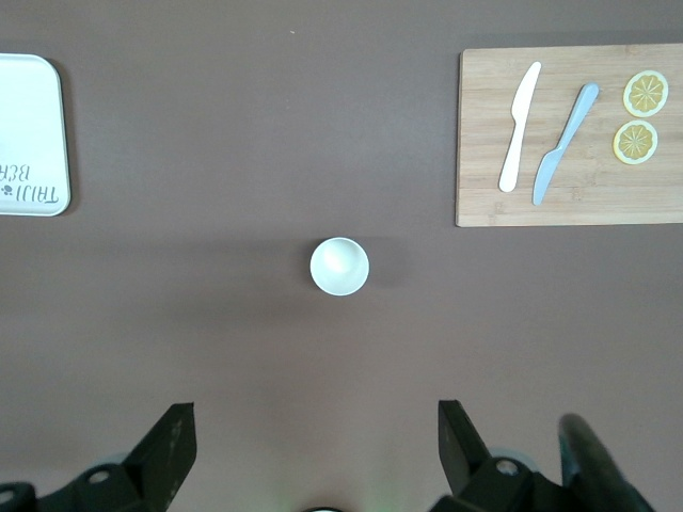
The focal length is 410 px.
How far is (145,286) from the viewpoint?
2.054ft

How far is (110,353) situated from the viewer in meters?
0.65

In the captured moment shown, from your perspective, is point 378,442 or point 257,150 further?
point 378,442

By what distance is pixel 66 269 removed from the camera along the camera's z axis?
2.042ft

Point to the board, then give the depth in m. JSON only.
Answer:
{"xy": [480, 139], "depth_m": 0.569}

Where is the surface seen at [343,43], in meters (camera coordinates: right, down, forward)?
(-0.001, -0.292, 0.559)

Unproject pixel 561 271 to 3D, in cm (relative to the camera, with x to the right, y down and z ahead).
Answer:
(32.5, 2.1, 61.2)

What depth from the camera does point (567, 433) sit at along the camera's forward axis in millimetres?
118

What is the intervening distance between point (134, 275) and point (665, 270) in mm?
796

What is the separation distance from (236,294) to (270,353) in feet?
0.35

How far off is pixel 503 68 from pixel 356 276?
344 millimetres

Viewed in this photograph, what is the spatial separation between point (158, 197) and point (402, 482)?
59.7 cm

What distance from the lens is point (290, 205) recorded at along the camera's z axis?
0.60m

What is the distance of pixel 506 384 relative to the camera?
25.49 inches

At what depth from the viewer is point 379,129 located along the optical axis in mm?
580

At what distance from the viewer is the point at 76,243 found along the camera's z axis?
0.61 metres

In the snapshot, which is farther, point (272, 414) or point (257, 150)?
point (272, 414)
